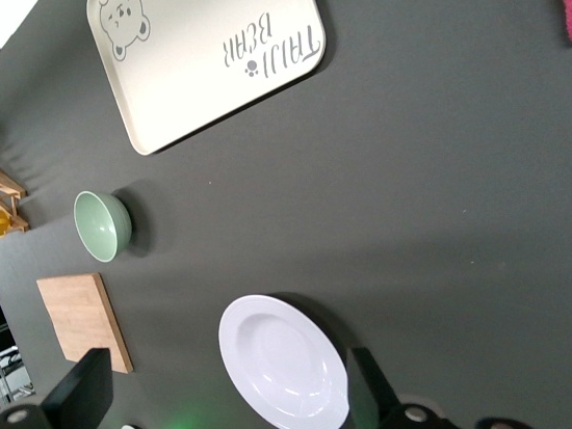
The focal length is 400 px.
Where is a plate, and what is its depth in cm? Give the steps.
Pixel: (283, 364)
Edges: (227, 309), (341, 424)
Apparent size = √((341 − 227)² + (424 − 309)²) = 162 px
True size ≈ 21.5 cm
Depth = focal length × true size ÷ apparent size = 400 × 21.5 ÷ 162 = 53.1 cm
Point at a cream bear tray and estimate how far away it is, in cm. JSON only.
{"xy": [196, 42], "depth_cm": 53.4}
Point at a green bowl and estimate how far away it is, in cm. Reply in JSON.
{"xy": [98, 218], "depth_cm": 76.6}
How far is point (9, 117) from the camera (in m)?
0.94
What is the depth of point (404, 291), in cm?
45.0
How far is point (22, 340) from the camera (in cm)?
136.8
